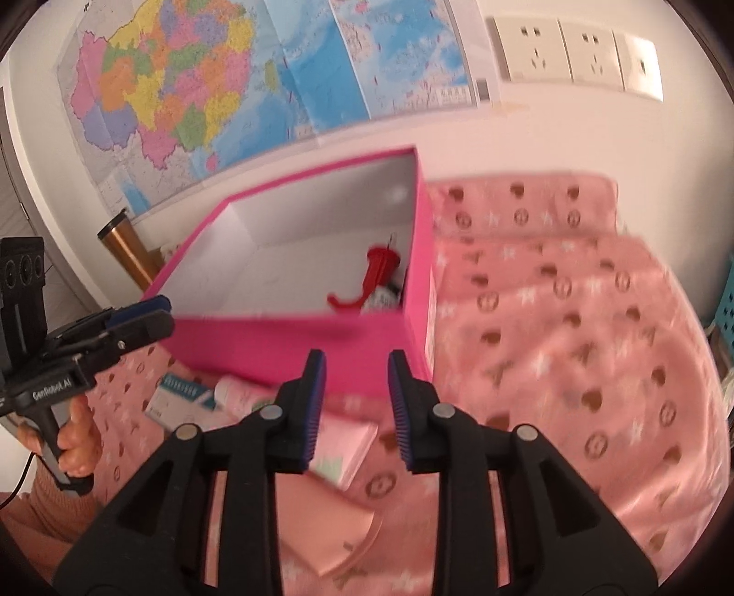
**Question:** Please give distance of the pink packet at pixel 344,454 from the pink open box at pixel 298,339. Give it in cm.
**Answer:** around 8.9 cm

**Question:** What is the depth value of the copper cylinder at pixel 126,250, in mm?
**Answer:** around 433 mm

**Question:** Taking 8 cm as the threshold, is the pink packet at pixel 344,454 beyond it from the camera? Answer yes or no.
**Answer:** yes

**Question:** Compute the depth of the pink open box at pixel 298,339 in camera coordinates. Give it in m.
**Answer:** around 0.167 m

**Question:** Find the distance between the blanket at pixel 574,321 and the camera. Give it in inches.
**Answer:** around 7.3 in

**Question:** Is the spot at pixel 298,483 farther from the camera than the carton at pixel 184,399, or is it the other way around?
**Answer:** the carton at pixel 184,399

